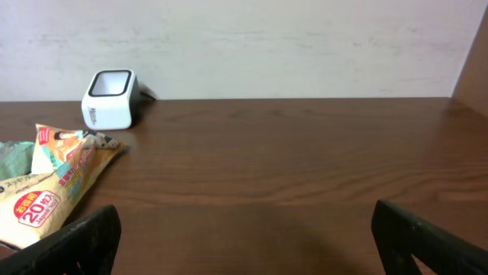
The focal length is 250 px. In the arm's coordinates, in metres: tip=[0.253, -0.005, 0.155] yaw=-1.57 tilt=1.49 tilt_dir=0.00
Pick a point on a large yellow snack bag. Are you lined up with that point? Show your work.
Large yellow snack bag: at (41, 195)
Going straight down, the gripper lands: below the picture
Error right in the picture ≈ -0.219 m
Error up in the picture ≈ 0.131 m
Picture right, in the arm's axes = (cos(yaw), sin(yaw)) = (cos(-1.57), sin(-1.57)) = (0.001, -1.000)
Picture up, in the arm's axes = (-sin(yaw), cos(yaw)) = (1.000, 0.001)
Move = error right · picture right + error up · picture up = -0.219 · (0.001, -1.000) + 0.131 · (1.000, 0.001) = (0.131, 0.219) m
Target = tip + move = (0.253, -0.005) + (0.131, 0.219) = (0.384, 0.214) m
Distance to move = √(0.131² + 0.219²) = 0.255 m
Lined up (within 0.02 m)? 0.255 ≥ 0.02, so no
